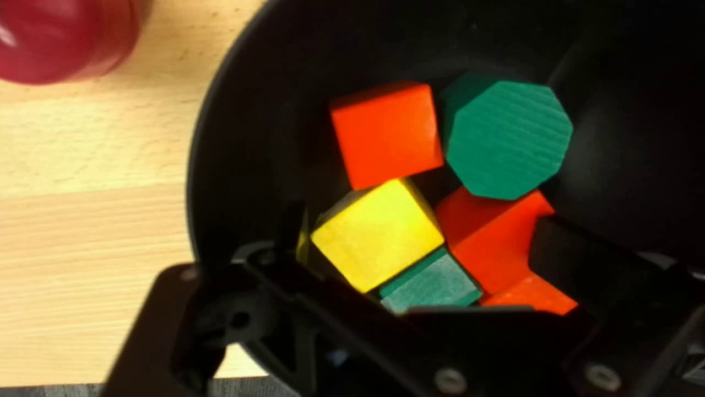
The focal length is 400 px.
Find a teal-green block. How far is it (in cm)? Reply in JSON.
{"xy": [508, 127], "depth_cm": 13.8}
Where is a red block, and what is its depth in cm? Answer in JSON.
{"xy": [385, 125], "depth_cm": 13.9}
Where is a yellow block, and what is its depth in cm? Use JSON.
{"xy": [380, 235], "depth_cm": 15.5}
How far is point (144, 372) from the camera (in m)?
0.074
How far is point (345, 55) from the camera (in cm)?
13.5
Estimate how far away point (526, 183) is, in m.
0.146
